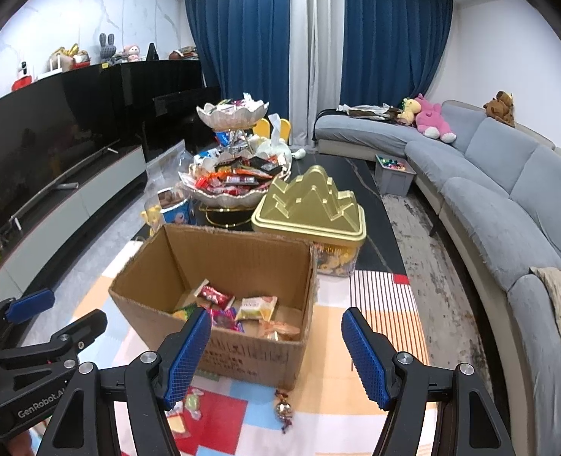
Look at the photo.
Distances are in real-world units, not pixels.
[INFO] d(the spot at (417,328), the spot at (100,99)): 2.07m
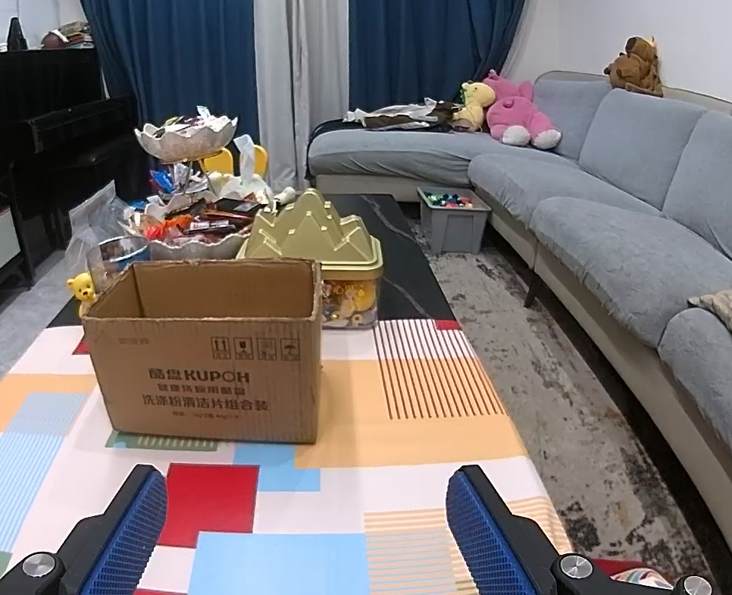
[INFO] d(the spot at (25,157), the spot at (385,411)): 1.78m
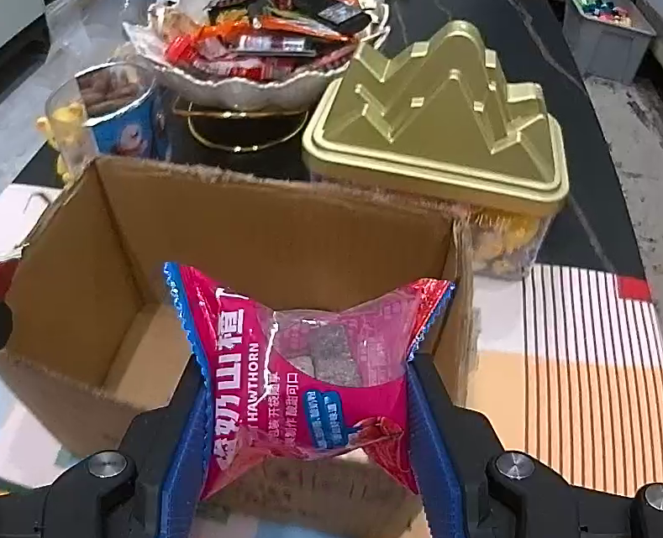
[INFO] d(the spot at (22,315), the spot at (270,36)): 0.34m
